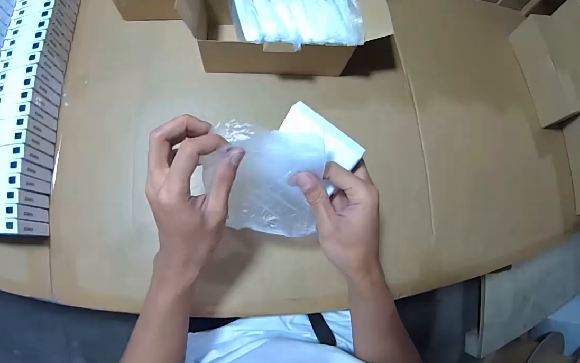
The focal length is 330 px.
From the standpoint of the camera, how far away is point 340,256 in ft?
1.033

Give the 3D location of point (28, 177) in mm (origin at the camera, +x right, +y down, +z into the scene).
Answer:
(-364, 9, 353)

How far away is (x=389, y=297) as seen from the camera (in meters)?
0.337

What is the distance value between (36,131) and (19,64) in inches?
4.58

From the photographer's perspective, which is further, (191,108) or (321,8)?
(191,108)

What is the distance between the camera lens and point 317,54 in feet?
1.580

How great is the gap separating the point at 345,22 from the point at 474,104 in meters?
0.305

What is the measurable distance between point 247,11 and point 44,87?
33.5cm

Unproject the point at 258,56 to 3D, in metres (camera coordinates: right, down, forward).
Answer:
(-0.044, -0.188, 0.465)

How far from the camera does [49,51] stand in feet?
1.251

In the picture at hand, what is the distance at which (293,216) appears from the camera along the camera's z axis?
342 millimetres

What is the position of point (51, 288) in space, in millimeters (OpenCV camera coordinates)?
(-359, 187, 394)

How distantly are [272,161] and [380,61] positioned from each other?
12.76 inches

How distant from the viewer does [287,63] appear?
0.477 m

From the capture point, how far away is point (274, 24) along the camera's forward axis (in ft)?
1.296

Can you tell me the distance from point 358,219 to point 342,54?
0.971 feet

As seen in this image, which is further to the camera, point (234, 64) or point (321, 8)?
point (234, 64)

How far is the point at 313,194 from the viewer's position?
313 millimetres

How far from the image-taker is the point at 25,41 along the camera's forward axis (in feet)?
1.158

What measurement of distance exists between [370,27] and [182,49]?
0.951 feet
